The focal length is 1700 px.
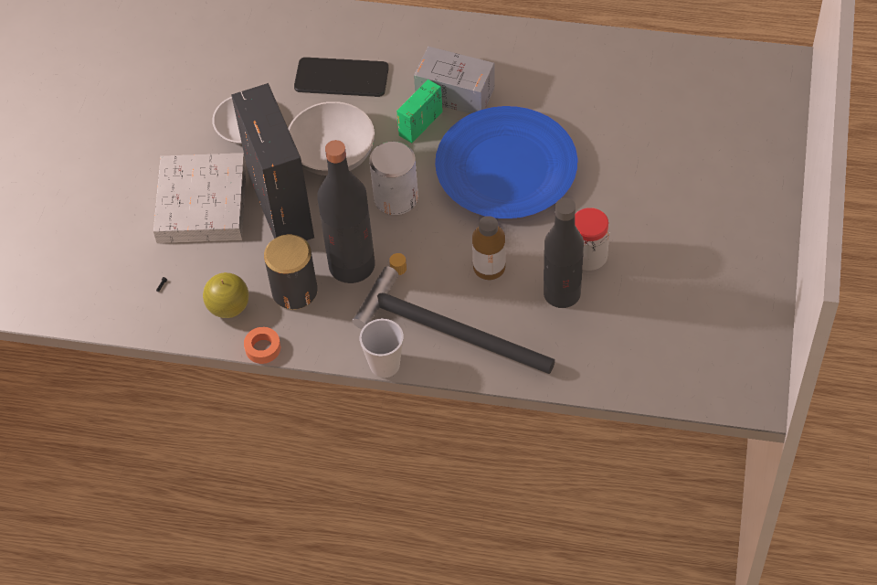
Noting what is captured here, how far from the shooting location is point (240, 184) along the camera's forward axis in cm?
281.4

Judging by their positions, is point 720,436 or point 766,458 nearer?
point 766,458

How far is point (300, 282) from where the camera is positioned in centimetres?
265.3

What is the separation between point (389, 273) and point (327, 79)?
1.456 feet

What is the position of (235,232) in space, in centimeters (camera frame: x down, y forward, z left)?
(-9.8, 277.4, 33.2)

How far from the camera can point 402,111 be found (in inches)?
111.94

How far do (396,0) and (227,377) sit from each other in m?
1.122

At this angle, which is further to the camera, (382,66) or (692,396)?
(382,66)

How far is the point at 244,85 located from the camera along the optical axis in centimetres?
297.9

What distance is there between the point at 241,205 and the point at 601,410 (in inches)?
27.25

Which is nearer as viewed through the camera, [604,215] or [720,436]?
[604,215]

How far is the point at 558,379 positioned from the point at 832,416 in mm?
1059

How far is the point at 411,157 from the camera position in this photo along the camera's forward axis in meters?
2.735

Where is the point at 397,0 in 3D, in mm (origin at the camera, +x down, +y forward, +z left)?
(-716, 4161, 100)

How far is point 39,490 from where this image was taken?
344.7 centimetres

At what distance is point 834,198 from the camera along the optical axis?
2.324 meters

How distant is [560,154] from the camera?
2850mm

